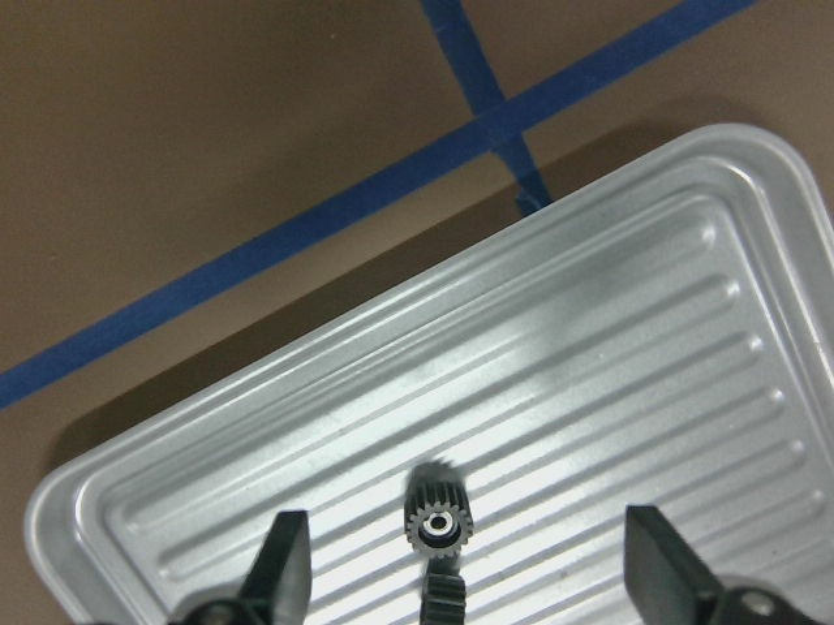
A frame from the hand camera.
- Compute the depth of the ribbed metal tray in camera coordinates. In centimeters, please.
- approximately 18.9 cm
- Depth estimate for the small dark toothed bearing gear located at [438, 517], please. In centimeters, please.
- approximately 19.4 cm
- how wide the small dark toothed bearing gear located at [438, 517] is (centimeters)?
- approximately 2.1 cm
